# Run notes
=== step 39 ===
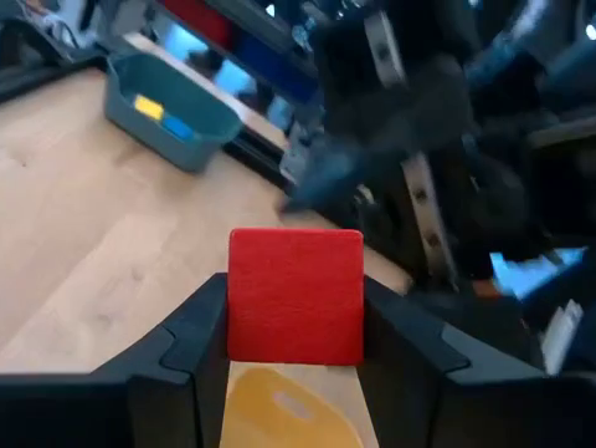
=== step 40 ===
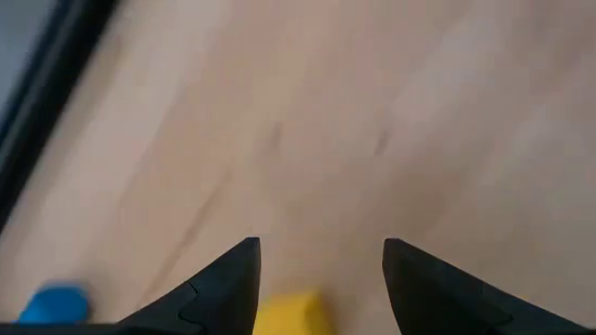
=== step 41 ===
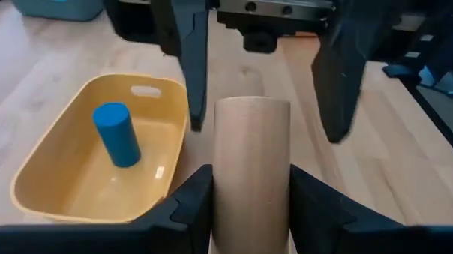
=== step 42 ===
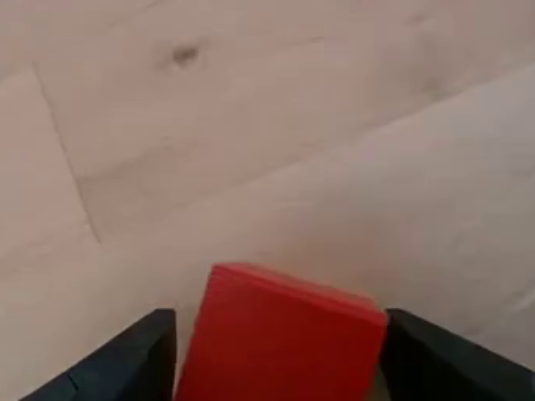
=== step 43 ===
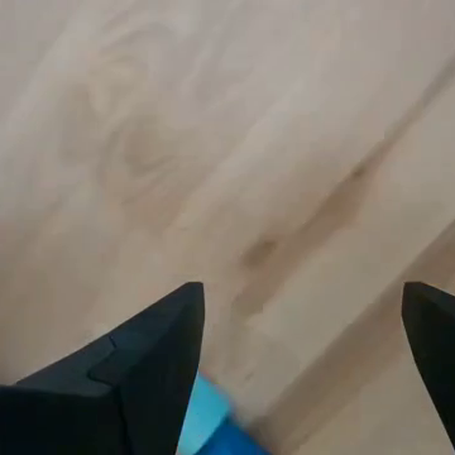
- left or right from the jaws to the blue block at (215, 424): Left.
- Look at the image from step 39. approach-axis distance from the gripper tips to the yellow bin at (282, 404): 12.3 centimeters.
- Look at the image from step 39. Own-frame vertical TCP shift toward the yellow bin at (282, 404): Down.
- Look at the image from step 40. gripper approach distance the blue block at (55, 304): 6.5 centimeters.
